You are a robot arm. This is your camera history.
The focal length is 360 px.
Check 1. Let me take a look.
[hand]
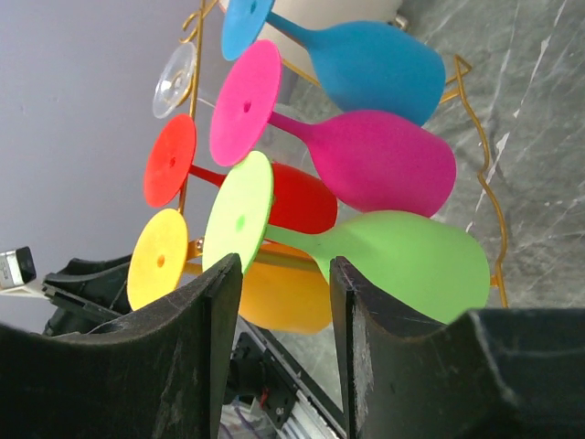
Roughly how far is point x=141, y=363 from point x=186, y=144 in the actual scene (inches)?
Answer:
8.6 inches.
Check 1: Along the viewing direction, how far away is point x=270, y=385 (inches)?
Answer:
24.9 inches.
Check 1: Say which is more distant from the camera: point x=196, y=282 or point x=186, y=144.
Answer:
Point x=186, y=144.
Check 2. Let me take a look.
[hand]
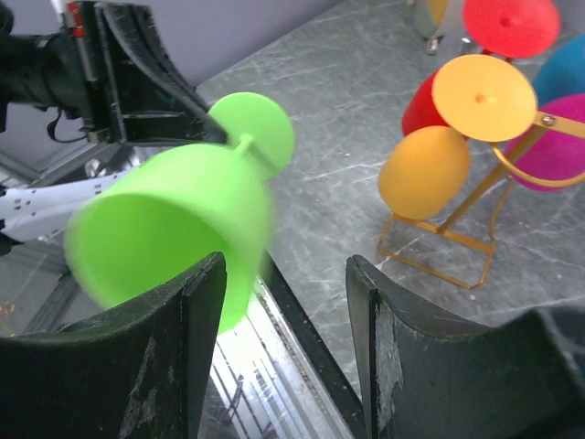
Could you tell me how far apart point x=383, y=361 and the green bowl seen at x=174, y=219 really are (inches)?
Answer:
4.9 inches.
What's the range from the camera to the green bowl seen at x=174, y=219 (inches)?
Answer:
6.9 inches.
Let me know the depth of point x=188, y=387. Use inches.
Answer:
4.0 inches.
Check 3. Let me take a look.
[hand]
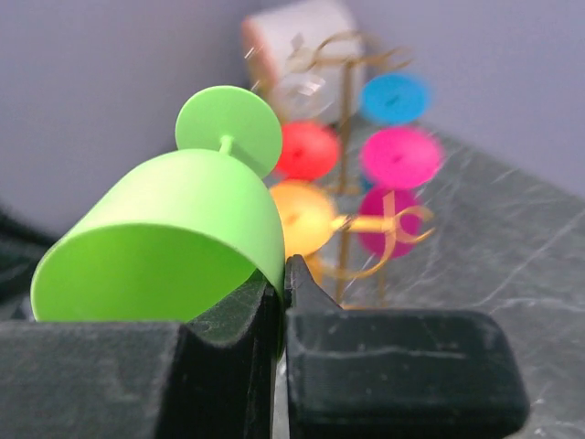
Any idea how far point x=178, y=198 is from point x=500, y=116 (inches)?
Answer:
28.7 inches.
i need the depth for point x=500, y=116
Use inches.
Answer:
26.6 inches.
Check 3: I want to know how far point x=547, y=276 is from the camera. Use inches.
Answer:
24.2 inches.
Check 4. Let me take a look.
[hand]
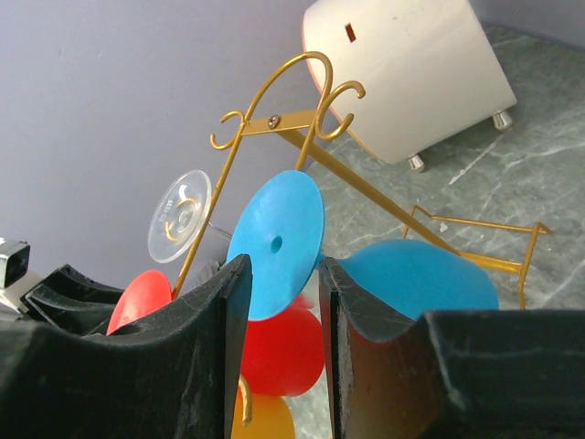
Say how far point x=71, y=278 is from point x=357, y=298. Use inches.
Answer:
18.2 inches.
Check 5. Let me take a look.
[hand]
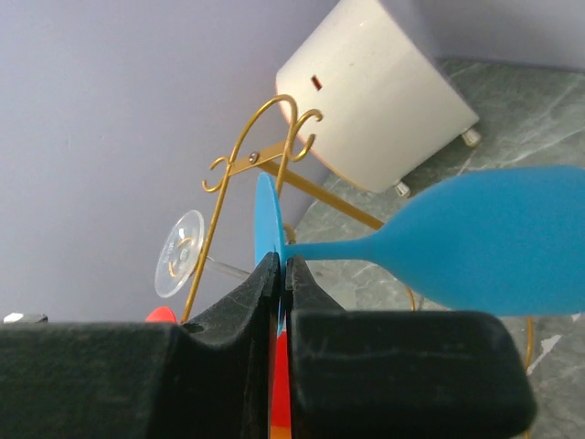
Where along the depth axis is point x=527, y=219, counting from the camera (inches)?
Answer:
6.2 inches.
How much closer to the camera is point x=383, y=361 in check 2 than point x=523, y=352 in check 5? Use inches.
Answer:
11.3 inches.
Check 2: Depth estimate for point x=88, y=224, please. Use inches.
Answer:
5.6 inches.
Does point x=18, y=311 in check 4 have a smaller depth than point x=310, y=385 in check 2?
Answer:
Yes.
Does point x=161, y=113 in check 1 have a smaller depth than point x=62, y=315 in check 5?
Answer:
Yes.
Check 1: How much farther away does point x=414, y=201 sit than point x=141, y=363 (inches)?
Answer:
8.0 inches.
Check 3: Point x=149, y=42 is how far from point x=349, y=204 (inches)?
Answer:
19.6 inches.
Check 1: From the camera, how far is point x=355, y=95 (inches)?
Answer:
11.0 inches.
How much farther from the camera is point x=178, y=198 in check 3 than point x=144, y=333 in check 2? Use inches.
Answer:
1.3 inches.
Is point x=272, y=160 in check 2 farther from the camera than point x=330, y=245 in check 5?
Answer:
Yes.
